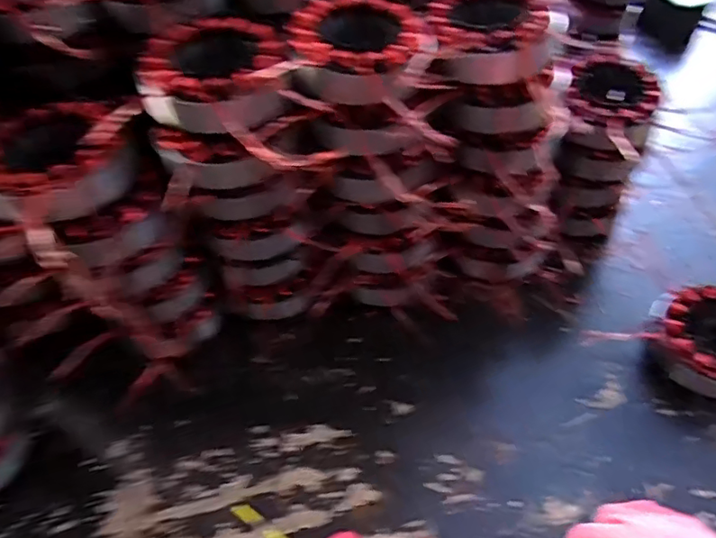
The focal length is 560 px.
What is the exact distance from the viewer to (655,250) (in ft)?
1.68

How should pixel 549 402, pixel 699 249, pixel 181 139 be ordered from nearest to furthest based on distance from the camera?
pixel 181 139 < pixel 549 402 < pixel 699 249

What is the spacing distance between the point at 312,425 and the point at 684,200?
426mm

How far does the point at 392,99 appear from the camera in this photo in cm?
33.1

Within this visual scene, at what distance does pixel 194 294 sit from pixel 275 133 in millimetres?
151

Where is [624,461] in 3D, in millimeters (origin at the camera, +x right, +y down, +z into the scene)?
(189, 137, 392)

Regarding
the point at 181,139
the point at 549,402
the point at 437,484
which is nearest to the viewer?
the point at 181,139

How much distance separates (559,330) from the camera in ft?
1.54

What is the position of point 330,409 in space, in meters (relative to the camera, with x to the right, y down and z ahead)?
(-0.020, 0.108, 0.433)

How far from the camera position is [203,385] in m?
0.44

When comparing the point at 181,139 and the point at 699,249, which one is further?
the point at 699,249

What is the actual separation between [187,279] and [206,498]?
159 millimetres

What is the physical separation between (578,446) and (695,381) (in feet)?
0.32

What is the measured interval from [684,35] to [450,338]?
24.57 inches

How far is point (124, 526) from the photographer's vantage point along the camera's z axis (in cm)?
37.6

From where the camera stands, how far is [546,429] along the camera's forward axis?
1.354 feet

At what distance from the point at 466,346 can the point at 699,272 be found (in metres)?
0.23

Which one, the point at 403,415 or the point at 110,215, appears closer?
the point at 110,215

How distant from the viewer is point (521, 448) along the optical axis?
402mm

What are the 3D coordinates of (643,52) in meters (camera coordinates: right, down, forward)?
(0.372, -0.282, 0.717)

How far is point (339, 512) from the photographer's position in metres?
0.38

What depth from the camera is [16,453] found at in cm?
39.4

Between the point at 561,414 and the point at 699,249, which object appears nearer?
the point at 561,414
